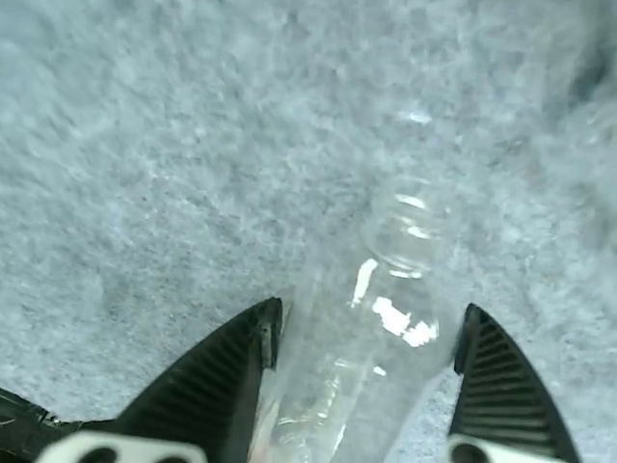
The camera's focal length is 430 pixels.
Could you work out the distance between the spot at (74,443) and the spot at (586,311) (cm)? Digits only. 13
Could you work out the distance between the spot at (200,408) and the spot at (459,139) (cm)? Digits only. 8
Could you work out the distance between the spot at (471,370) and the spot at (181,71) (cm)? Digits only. 9
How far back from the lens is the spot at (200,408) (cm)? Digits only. 9
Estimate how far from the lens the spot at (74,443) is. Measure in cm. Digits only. 7
